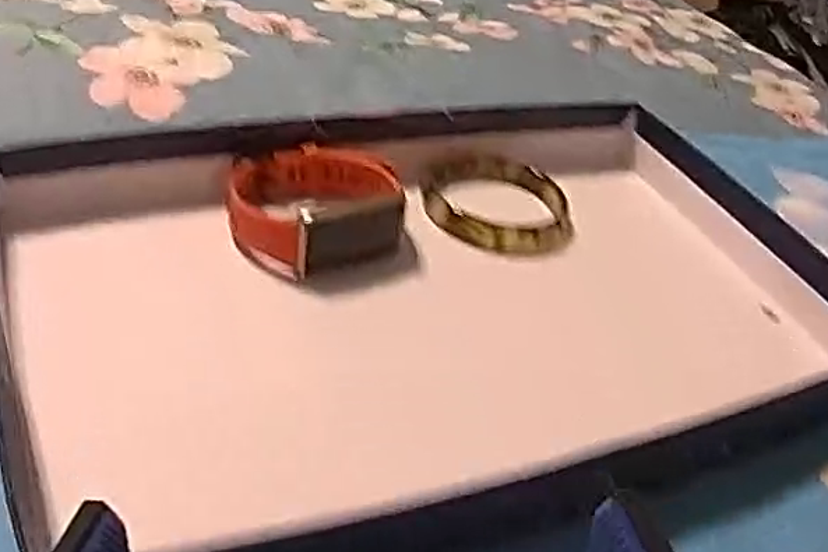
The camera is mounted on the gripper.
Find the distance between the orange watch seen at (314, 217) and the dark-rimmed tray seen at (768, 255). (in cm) Best guess: 19.4 centimetres.
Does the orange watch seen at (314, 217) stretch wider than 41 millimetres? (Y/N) Y
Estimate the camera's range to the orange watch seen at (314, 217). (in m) It's 0.290 metres away.
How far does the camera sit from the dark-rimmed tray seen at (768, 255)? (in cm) That's 33.5 centimetres.
